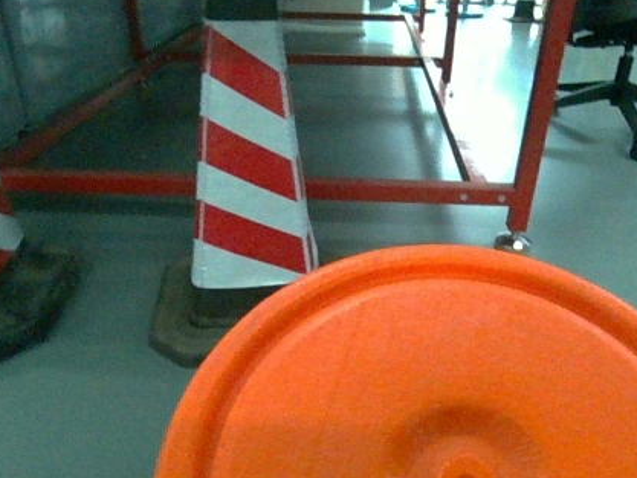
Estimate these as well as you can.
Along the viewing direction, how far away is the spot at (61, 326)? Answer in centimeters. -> 111.9 cm
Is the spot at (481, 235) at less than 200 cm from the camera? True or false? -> True
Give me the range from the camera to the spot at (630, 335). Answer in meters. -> 0.073 m
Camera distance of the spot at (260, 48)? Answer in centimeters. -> 92.5 cm
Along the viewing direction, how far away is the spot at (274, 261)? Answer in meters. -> 1.028 m
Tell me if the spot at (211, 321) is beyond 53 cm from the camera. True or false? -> True
